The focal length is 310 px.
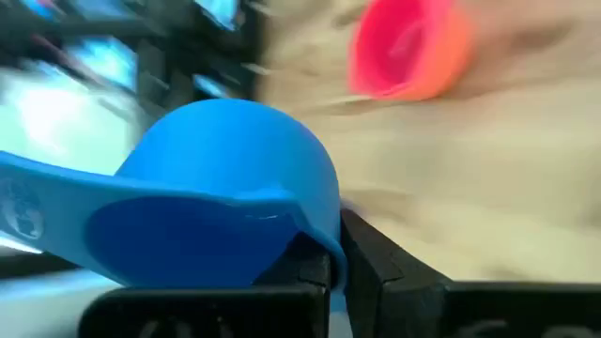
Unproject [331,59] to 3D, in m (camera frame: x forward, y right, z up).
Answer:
(0.378, 0.031, 0.138)

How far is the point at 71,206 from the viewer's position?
0.076 metres

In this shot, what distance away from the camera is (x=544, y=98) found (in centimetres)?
19.0

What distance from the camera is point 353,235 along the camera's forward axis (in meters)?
0.082

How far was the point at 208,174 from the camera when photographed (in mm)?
79

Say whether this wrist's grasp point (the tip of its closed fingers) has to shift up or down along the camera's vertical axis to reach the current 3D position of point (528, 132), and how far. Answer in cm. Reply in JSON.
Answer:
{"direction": "up", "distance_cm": 4.3}

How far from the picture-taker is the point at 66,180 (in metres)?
0.069

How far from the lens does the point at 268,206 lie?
0.071 m

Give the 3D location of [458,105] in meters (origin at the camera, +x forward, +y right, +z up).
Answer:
(0.238, 0.120, 0.051)

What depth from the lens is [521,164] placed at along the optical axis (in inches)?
7.93

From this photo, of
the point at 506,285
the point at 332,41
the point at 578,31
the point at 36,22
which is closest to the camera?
the point at 506,285

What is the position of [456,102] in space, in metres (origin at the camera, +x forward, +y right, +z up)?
(0.240, 0.119, 0.054)

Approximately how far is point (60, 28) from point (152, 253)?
0.512 metres

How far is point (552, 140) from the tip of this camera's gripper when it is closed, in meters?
0.166

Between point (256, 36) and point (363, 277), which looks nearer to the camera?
point (363, 277)

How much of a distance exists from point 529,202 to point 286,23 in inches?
16.21

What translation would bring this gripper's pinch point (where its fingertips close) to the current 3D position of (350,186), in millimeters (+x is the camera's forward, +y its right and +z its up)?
(241, 41, 0)

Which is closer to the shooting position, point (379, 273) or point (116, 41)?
point (379, 273)

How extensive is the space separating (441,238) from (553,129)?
0.113 meters

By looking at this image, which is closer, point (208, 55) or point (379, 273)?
point (379, 273)

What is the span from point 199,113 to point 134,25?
0.484 meters

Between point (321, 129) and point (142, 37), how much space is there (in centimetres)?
32.8

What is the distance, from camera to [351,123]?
0.347 m

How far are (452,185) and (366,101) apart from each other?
0.423 ft

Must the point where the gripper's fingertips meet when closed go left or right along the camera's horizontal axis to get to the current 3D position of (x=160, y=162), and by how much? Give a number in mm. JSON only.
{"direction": "left", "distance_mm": 52}

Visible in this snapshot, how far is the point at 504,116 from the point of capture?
0.689 ft

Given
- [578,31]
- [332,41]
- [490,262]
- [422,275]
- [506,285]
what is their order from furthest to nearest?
1. [332,41]
2. [490,262]
3. [578,31]
4. [422,275]
5. [506,285]
